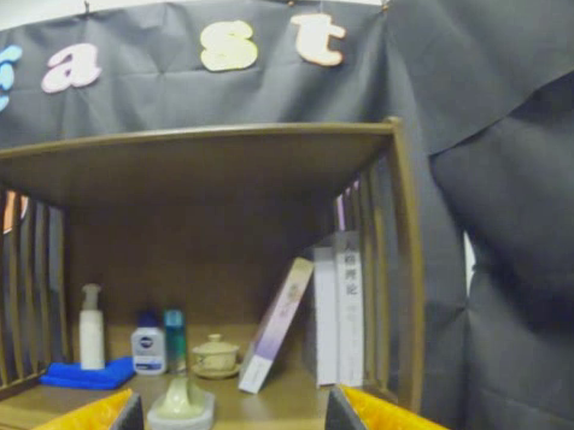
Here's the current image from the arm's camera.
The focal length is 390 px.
Question: Please report the distance between the lens and the small lidded pot @ (215, 357).
Answer: 597 mm

Question: Please report the distance between the lens and the countertop @ (261, 419).
Answer: 409 mm

Question: Please report the distance between the lens and the small white-and-blue bottle @ (150, 345).
Answer: 624 mm

Question: Please report the distance between the lens and the white pump bottle @ (91, 329).
Answer: 608 mm

Question: Please report the distance between the lens and the blue folded cloth @ (87, 376).
Answer: 514 mm

Question: Please report the distance between the lens and pixel (152, 34).
Answer: 1208 mm

